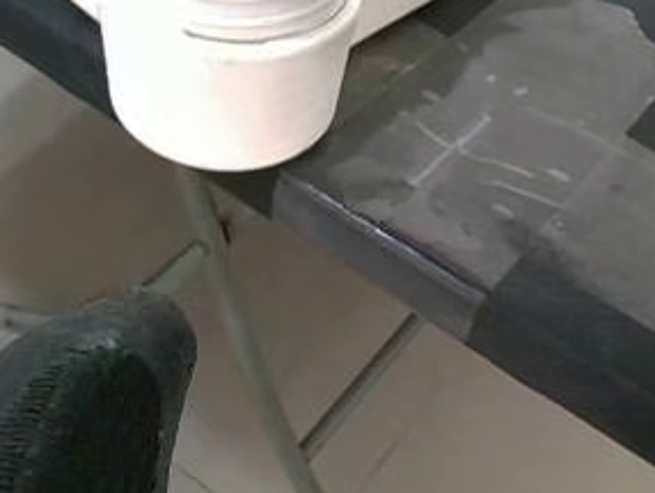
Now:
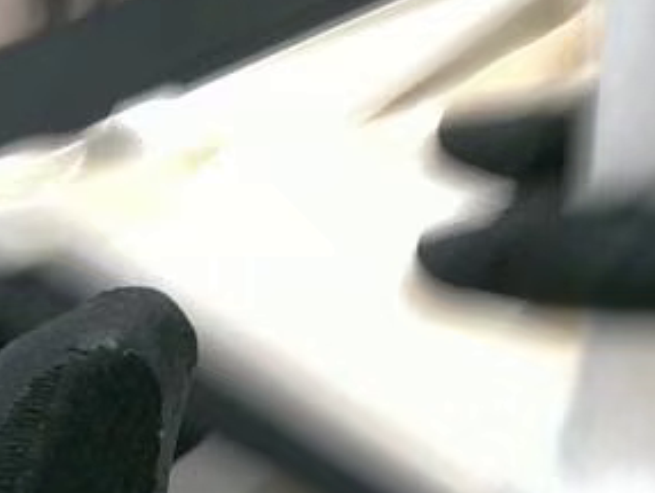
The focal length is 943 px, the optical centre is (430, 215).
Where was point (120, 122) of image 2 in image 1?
out of view
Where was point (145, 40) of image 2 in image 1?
out of view
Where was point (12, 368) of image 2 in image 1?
on the gripper
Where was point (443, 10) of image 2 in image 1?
out of view
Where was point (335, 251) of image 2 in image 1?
out of view
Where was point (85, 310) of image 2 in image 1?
on the gripper
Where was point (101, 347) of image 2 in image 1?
on the gripper
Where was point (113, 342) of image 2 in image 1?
on the gripper
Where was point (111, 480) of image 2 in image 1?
on the gripper
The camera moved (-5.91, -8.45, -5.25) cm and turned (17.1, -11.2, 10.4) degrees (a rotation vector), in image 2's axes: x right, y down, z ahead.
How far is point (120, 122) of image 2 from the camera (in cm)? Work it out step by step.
Match in image 1: out of view, so can't triangulate
Estimated depth ≈ 50.9 cm
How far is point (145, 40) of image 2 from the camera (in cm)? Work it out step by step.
Match in image 1: out of view, so can't triangulate
Estimated depth ≈ 78.3 cm
